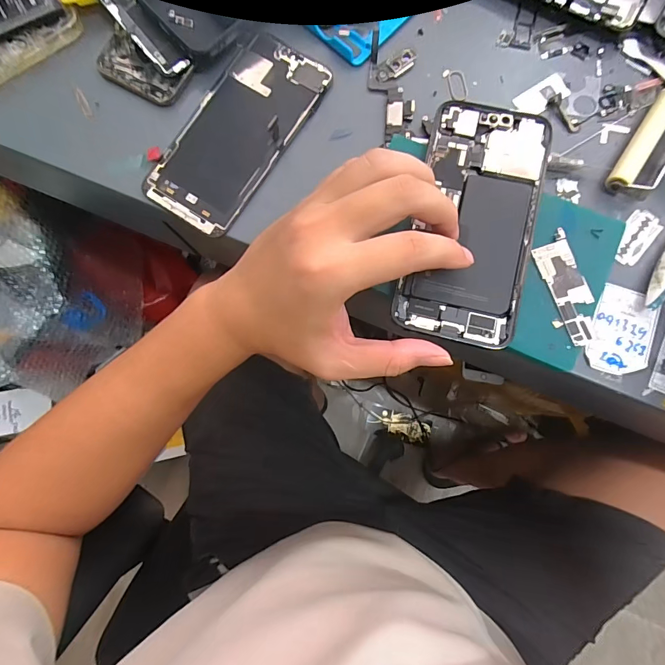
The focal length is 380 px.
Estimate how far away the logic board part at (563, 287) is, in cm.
24.3
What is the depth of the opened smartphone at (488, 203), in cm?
24.6
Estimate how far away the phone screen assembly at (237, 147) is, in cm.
28.1
